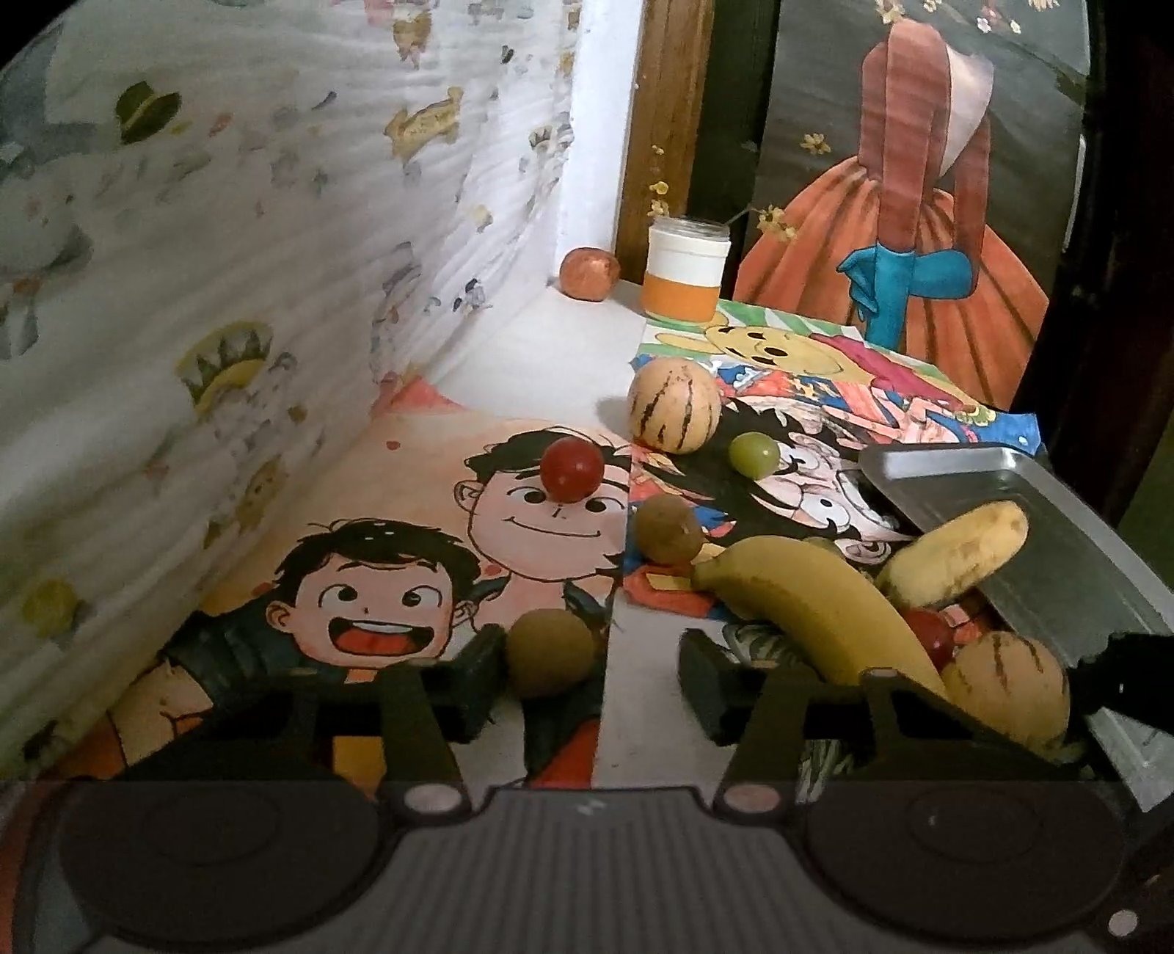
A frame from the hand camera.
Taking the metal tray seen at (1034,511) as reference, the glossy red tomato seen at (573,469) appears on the left side in the photo.
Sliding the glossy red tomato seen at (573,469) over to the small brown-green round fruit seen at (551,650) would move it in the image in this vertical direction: down.
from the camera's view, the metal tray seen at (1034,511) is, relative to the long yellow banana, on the right.
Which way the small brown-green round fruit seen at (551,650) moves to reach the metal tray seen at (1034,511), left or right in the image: right.
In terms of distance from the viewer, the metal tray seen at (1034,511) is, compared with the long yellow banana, farther.
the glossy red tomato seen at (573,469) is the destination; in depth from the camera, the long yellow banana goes farther
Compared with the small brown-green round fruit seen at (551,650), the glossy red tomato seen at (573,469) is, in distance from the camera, farther.
